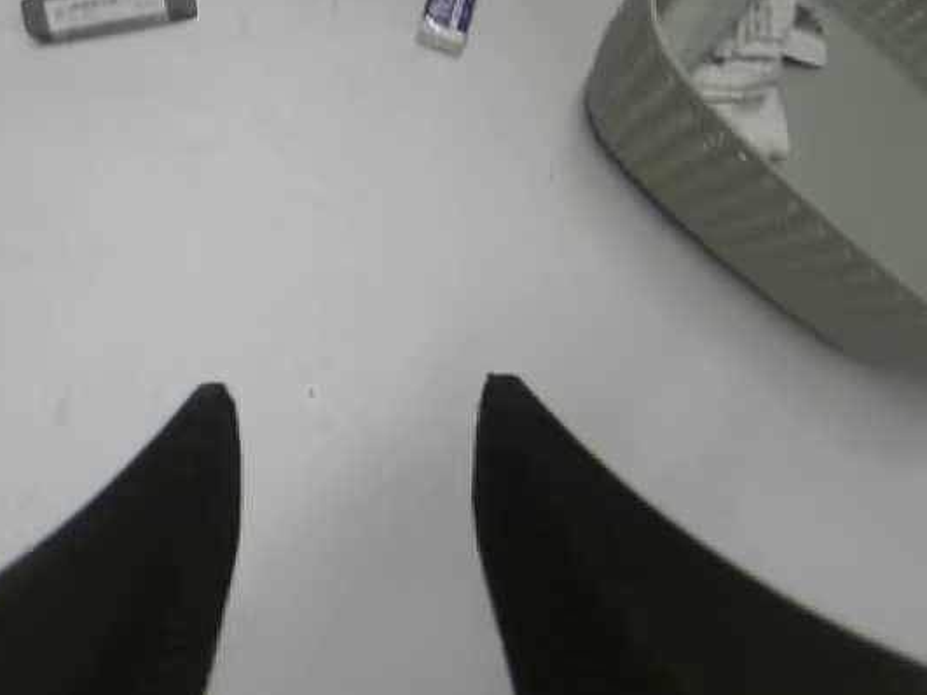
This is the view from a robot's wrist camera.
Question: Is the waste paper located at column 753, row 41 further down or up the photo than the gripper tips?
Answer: up

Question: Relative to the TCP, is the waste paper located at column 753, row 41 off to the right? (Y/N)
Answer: Y

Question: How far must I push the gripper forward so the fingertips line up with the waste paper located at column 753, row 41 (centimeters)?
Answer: 25.0 centimeters

